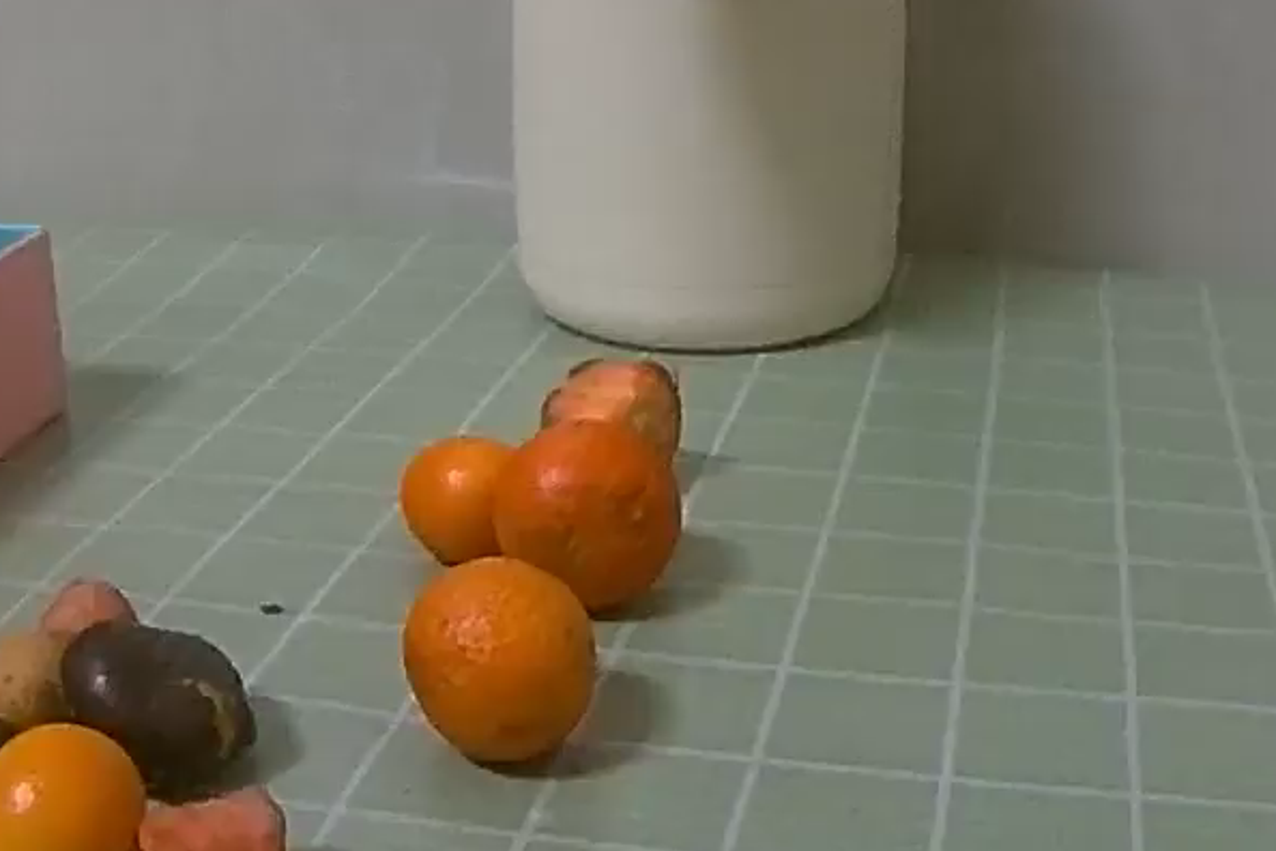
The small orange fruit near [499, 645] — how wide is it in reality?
Around 35 mm.

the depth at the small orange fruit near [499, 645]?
Around 289 mm.

